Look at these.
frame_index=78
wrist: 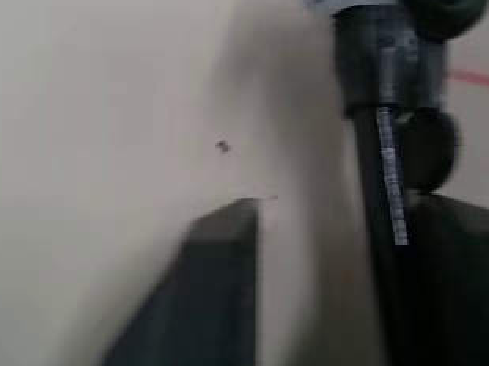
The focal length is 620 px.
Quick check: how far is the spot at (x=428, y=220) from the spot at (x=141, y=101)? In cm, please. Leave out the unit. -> 5.6
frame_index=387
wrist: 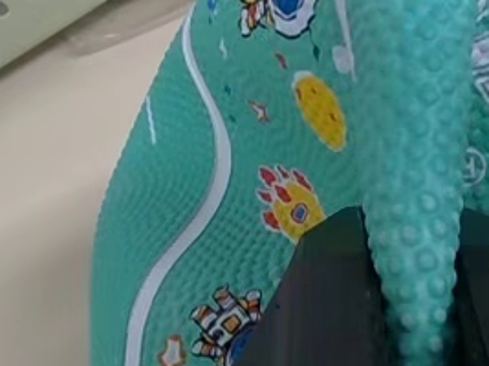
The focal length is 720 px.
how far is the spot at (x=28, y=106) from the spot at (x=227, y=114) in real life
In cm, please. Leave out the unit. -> 22.8
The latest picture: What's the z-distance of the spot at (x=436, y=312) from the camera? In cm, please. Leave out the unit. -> 6.7
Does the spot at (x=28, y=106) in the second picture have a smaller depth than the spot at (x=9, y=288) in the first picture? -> no
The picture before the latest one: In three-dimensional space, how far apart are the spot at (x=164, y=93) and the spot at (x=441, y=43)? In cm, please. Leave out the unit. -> 4.9
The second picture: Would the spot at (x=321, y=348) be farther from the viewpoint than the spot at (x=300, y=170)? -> no
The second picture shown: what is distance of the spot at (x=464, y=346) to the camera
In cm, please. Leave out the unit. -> 6.5
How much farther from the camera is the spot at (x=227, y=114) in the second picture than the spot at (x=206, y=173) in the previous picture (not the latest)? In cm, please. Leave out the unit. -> 2.3
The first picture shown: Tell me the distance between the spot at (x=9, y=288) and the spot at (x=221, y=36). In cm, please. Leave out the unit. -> 5.8
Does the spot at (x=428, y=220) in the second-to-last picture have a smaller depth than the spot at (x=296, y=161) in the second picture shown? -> yes
